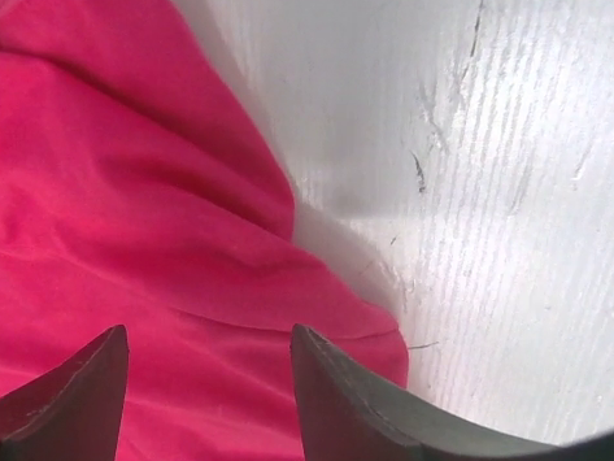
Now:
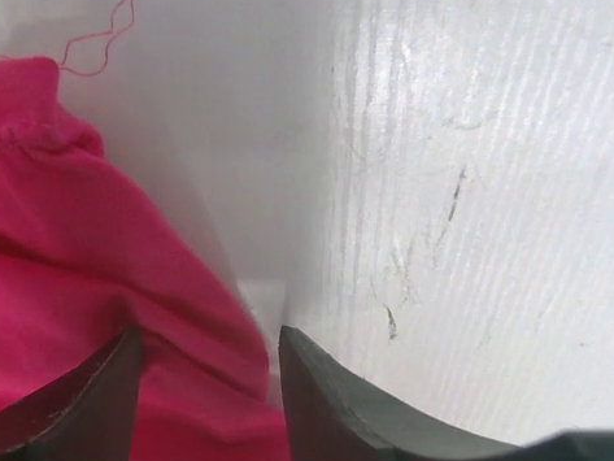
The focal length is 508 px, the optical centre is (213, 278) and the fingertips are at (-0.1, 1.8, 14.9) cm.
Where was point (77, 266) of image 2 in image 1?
[128, 99]
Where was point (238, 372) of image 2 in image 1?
[264, 208]
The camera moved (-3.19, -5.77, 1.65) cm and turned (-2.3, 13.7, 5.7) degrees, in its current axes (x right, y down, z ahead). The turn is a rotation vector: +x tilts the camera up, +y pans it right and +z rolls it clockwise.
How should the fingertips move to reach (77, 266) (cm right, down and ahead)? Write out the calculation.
In image 1: (128, 99)
Lens distortion: small
Without the rotation = (128, 99) rotated by (2.3, -13.7, -5.7) degrees = (-28, 77)
Parallax in y = 77 - 266 = -189 px
Pixels from centre = 77 - 278 = -201 px
Depth = (focal length × move down - pixels from centre × move ahead) / parallax = (508 × (-5.77) - (-201) × 1.65) / (-189) = (-2931.16 - (-331.65)) / (-189) = -2599.51 / (-189) = 13.8 cm
Right of the camera = (x - centre x) × depth / focal length = (77 - 213) × 13.8 / 508 = -3.7 cm
Down from the camera = (y - centre y) × depth / focal length = (266 - 278) × 13.8 / 508 = -0.3 cm
From the fingertips = (right, down, depth) - fingertips = (-3.7, -0.3, 13.8) - (-0.1, 1.8, 14.9) = (-3.6, -2.1, -1.1) cm
Between the fingers? no
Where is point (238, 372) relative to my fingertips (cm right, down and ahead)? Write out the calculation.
In image 1: (264, 208)
Lens distortion: small
Without the rotation = (264, 208) rotated by (2.3, -13.7, -5.7) degrees = (134, 188)
Parallax in y = 188 - 372 = -184 px
Pixels from centre = 188 - 278 = -90 px
Depth = (focal length × move down - pixels from centre × move ahead) / parallax = (508 × (-5.77) - (-90) × 1.65) / (-184) = (-2931.16 - (-148.5)) / (-184) = -2782.66 / (-184) = 15.1 cm
Right of the camera = (x - centre x) × depth / focal length = (238 - 213) × 15.1 / 508 = 0.7 cm
Down from the camera = (y - centre y) × depth / focal length = (372 - 278) × 15.1 / 508 = 2.8 cm
From the fingertips = (right, down, depth) - fingertips = (0.7, 2.8, 15.1) - (-0.1, 1.8, 14.9) = (0.8, 1.0, 0.2) cm
Between the fingers? yes
